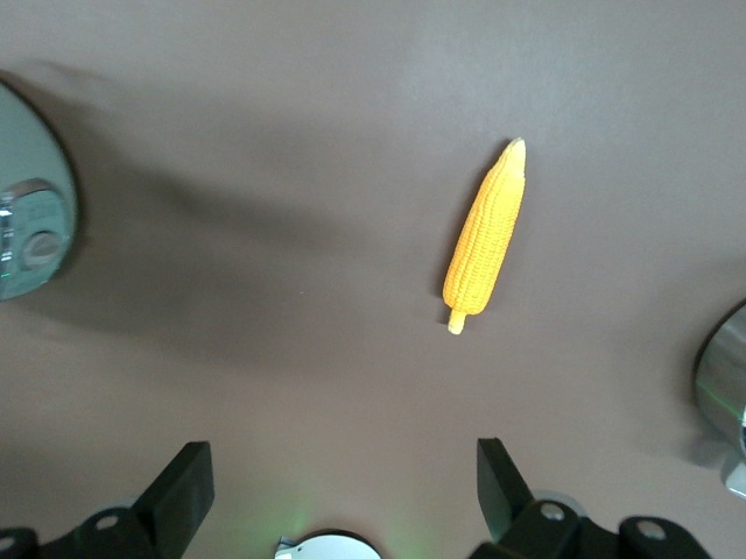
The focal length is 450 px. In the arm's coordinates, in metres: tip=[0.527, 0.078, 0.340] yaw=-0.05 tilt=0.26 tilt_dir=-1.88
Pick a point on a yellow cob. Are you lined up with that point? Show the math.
Yellow cob: pixel (493, 214)
Spot straight below the gripper: (383, 222)
Offset right in the picture ≈ 0.108 m
Offset up in the picture ≈ 0.016 m
Picture right, in the arm's axes = (cos(yaw), sin(yaw)) = (cos(-0.05), sin(-0.05)) = (0.999, -0.050)
Picture up, in the arm's axes = (-sin(yaw), cos(yaw)) = (0.050, 0.999)
Move = offset right × picture right + offset up × picture up = 0.108 × (0.999, -0.050) + 0.016 × (0.050, 0.999) = (0.109, 0.011) m
New position = tip + move = (0.527, 0.078) + (0.109, 0.011) = (0.636, 0.089) m
Length of the move = √(0.109² + 0.011²) = 0.110 m
Lined up (within 0.02 m)? 0.110 ≥ 0.02, so no
